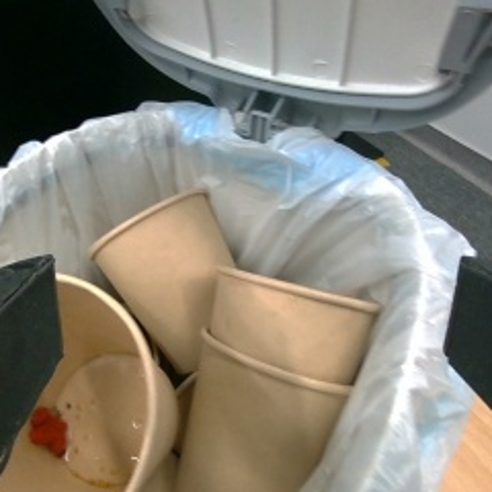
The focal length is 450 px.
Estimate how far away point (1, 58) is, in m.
1.114
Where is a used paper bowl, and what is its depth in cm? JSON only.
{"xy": [107, 390], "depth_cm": 19.4}
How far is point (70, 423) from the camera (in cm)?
19.3
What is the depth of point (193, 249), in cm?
22.5
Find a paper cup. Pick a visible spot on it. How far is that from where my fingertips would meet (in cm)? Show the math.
Where the fingertips would meet: at (249, 271), depth ≈ 11.2 cm
Paper cup: at (298, 326), depth ≈ 16.1 cm
Forward = object depth − fingertip depth = 16.1 − 11.2 = 4.9 cm
Right of the fingertips ≈ 2.2 cm
Down from the fingertips ≈ 2.3 cm
Straight-line distance = √(forward² + right² + down²) = √(4.9² + 2.2² + 2.3²) = 5.8 cm
